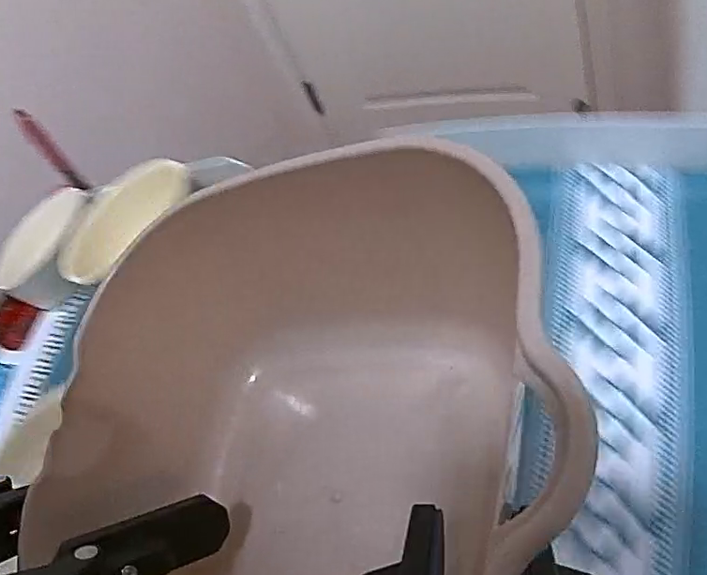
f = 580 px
- What's the depth to point (251, 161)?
- 1394 millimeters.
- What's the length of the vector from point (251, 161) to point (671, 270)?
- 1249 millimeters.
- How far away from the viewer does point (695, 554) sit?
- 169 millimeters.
- What's the camera depth reading for point (671, 270)?
- 254 millimeters.
- In terms of distance to the camera, which is greater: point (562, 61) or point (474, 322)?
- Point (562, 61).
- does the camera sit more than 500 millimeters from point (425, 31)
(Y/N)
- Y.
- Point (695, 554) and point (194, 17): distance?
- 1321 millimeters.
- Distance, point (474, 322) to point (425, 31)?
- 1214 millimeters.
